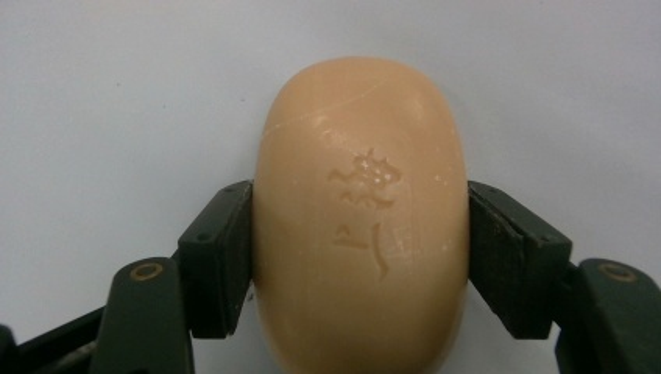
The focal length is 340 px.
Please report the distance between the lens and the tan oval soap bar located at (362, 211). A rough figure will do. ~71 mm
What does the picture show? A dark two-fingered gripper has a smooth tan oval bar, which looks like soap, between its jaws over a plain pale surface.
I'm wondering how far the spot at (22, 276) is from the tan oval soap bar located at (362, 211). A rough figure will do. ~111 mm
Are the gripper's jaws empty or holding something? They are holding something between them.
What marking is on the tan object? It has characters pressed into its surface.
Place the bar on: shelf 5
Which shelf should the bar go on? The bar should go on shelf 5.
Which is the more distant of the spot at (409, 331) and the spot at (22, 276)? The spot at (22, 276)
